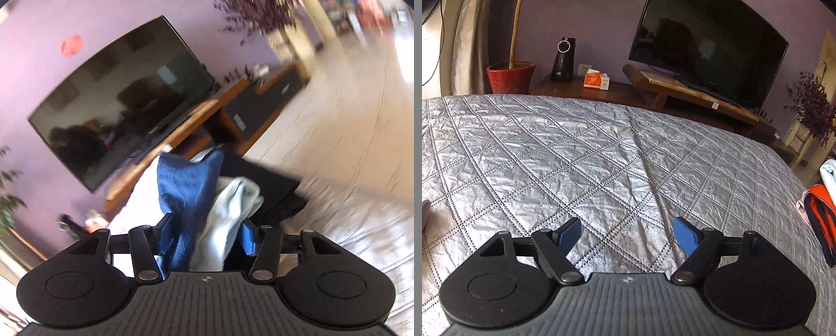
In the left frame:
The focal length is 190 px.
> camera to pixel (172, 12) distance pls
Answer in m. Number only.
1.141
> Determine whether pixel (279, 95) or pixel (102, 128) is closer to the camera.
pixel (102, 128)
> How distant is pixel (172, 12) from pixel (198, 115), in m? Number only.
1.018
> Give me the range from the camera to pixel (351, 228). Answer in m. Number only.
0.165
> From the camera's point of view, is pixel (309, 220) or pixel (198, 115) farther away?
pixel (198, 115)
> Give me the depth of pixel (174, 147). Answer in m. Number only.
1.003
